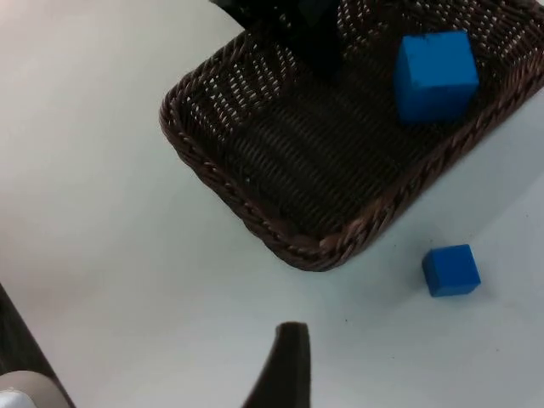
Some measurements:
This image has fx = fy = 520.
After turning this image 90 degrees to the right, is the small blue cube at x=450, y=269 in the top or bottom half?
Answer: bottom
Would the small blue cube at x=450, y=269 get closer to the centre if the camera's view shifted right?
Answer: yes
